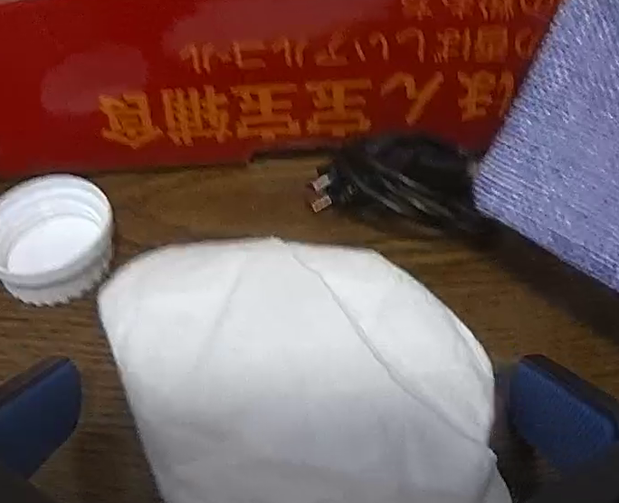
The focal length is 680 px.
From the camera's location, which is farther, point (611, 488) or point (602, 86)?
point (602, 86)

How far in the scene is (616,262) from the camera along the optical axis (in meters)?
0.151

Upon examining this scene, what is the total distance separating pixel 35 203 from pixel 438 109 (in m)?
0.129

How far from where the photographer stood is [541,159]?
16.5 cm

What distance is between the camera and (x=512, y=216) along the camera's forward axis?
172 millimetres

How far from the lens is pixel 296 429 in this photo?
13.8cm

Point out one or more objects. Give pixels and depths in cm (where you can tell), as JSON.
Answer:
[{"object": "white folded cloth", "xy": [302, 387]}, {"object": "red cardboard box", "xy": [212, 98], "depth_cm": 20.1}, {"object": "black cable", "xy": [393, 179]}]

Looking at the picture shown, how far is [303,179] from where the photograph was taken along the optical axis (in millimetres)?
218

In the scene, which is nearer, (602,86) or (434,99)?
(602,86)

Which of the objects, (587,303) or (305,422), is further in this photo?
(587,303)

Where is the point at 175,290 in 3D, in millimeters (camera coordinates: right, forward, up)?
(-33, 163, -10)

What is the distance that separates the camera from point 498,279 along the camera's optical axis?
18.7cm

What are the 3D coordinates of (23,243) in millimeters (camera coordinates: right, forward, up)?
(-84, 188, 1)

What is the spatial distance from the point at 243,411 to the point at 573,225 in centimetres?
9.1

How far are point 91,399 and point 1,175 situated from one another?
101mm

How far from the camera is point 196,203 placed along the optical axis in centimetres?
21.4

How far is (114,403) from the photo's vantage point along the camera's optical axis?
16.5 cm

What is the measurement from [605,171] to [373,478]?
0.296 ft
